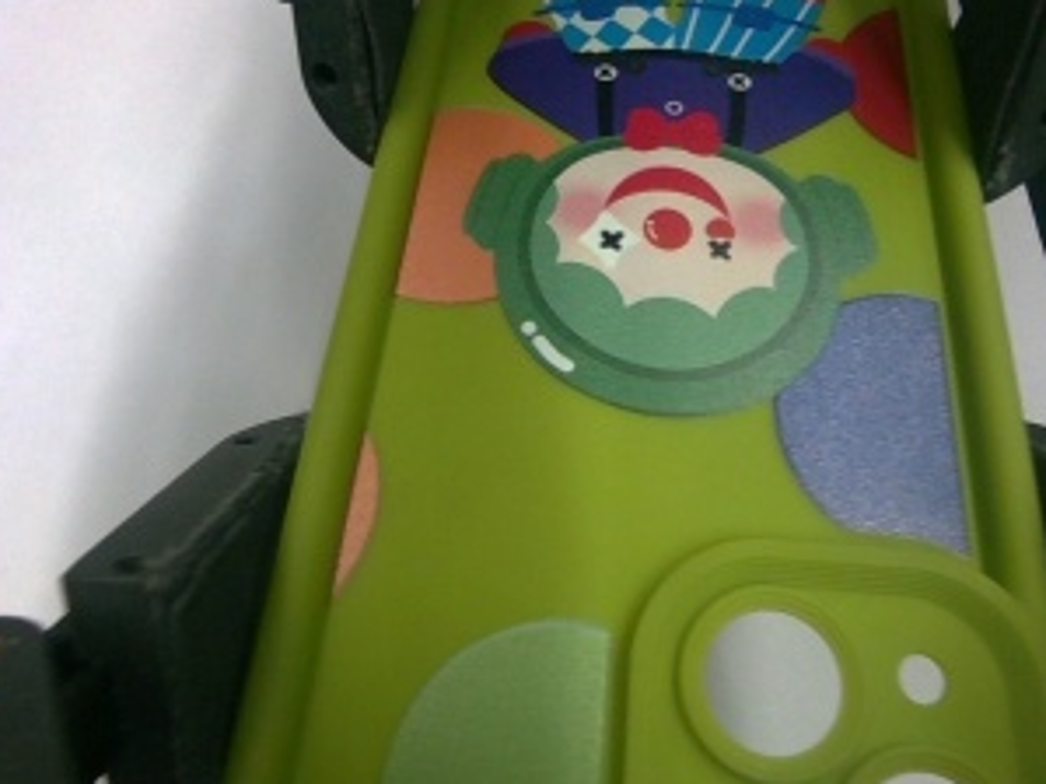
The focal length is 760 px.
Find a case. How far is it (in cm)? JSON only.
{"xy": [610, 491], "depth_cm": 7.2}
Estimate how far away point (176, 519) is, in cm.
6.4
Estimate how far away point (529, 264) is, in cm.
8.2
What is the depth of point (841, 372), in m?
0.077
